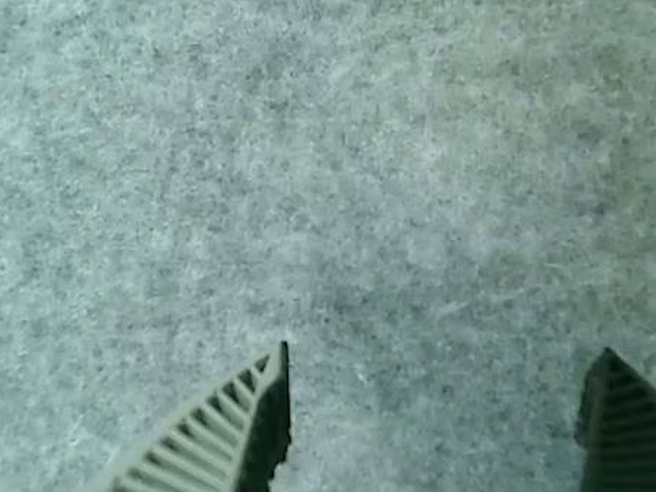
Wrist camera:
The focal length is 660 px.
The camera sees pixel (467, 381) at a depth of 13cm.
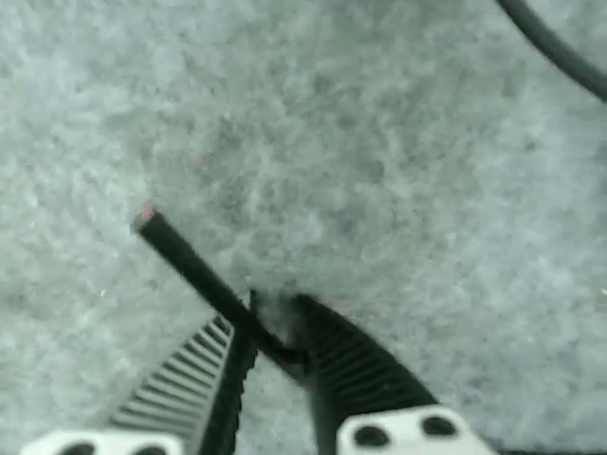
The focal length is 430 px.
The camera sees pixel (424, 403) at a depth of 8cm.
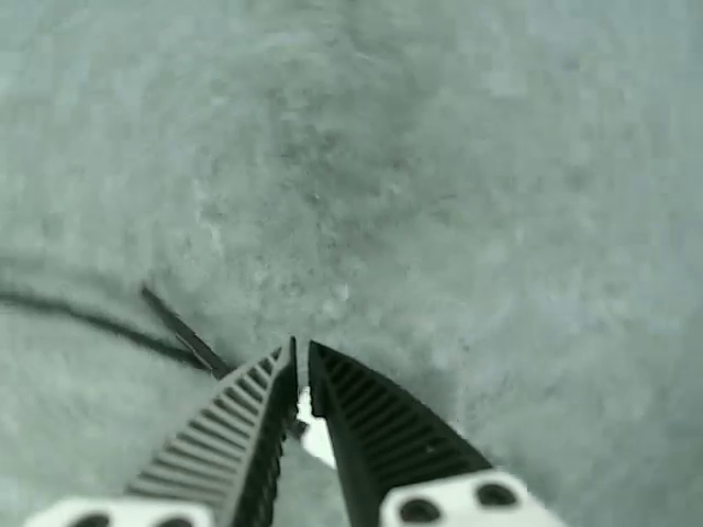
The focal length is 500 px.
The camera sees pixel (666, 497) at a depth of 18cm.
